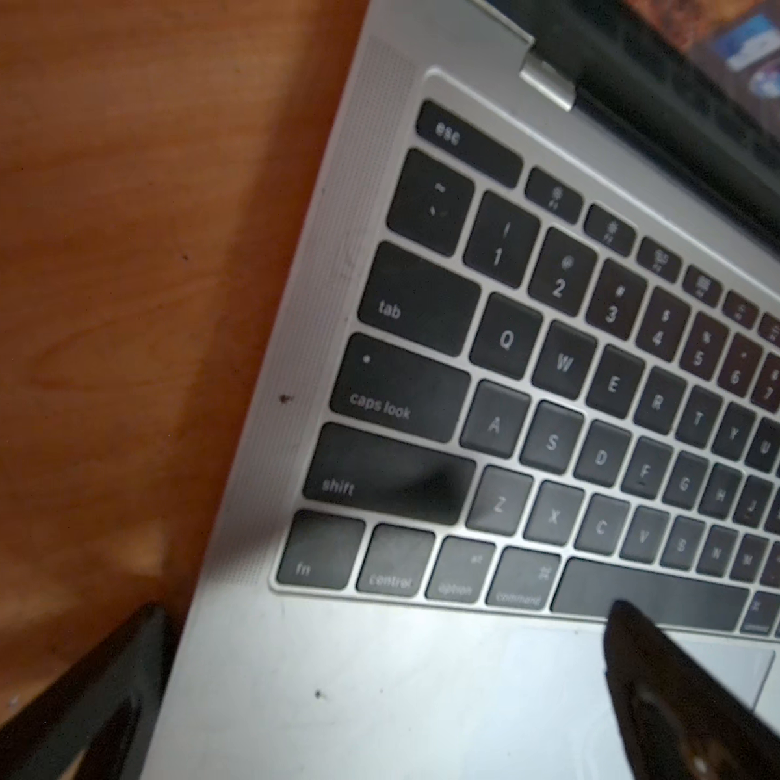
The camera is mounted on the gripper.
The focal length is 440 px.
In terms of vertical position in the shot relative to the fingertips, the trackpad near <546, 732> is further down.
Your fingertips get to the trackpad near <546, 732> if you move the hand 0.051 m right, 0.066 m down and 0.013 m forward.
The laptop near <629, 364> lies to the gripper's right.
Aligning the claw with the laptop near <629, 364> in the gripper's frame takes 0.069 m right and 0.036 m up.
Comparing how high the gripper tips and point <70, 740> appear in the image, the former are higher.
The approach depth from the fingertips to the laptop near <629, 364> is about 0.049 m.
